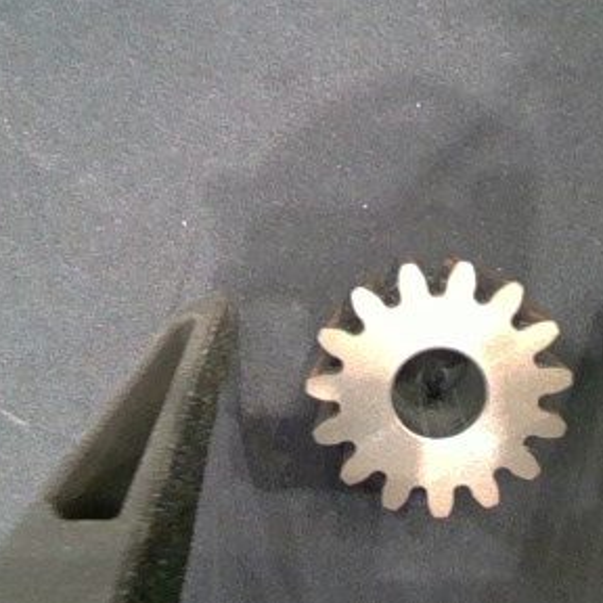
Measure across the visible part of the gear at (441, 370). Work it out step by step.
Actual size ≈ 3.7 cm
Opposite edges: (421, 486), (461, 263)
Apparent size = √((461 - 421)² + (486 - 263)²) = 227 px
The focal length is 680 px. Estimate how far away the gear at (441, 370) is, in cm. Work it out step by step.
Depth = focal length · actual size / apparent size = 680 · 3.7 / 227 = 11.1 cm
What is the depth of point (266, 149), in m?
0.12
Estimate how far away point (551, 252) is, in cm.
12.5
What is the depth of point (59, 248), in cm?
12.9
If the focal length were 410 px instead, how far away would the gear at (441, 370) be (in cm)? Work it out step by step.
Depth = focal length · actual size / apparent size = 410 · 3.7 / 227 = 6.7 cm
